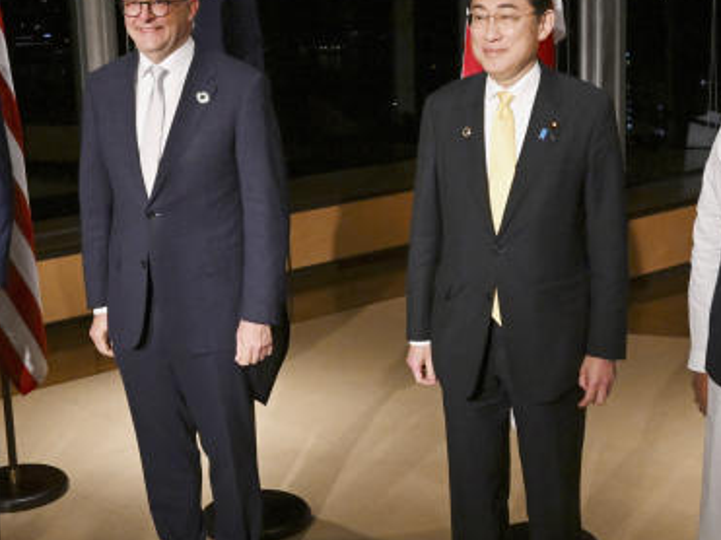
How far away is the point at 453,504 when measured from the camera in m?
2.73

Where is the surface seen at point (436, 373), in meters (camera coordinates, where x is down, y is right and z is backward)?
(0.24, 0.18, -2.79)

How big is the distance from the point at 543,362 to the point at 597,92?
59 centimetres

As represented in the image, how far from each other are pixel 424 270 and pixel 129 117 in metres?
0.81

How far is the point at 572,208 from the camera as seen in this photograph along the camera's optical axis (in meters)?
2.48

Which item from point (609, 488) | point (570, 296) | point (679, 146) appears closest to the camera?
point (570, 296)

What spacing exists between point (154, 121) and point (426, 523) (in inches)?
61.9

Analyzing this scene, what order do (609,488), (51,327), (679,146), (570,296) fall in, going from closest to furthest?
(570,296), (609,488), (51,327), (679,146)

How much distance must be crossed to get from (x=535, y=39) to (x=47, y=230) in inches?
164

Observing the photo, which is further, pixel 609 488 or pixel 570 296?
pixel 609 488

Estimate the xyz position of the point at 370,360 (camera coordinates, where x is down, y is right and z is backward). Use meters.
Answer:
(0.39, 0.05, -5.26)

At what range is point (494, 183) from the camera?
254cm

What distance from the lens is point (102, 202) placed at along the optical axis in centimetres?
294

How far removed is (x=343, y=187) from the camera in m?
7.14

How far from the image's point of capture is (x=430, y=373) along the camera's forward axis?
272 centimetres

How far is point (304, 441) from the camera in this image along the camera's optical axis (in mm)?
4370

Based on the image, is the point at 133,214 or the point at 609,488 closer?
the point at 133,214

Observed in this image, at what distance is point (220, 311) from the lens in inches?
113

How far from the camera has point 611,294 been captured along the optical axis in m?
2.53

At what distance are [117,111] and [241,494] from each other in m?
0.99

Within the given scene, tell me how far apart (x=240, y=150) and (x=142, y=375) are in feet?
2.05

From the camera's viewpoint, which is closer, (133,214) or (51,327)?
(133,214)

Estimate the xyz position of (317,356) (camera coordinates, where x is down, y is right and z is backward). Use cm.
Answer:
(38, -19, -535)
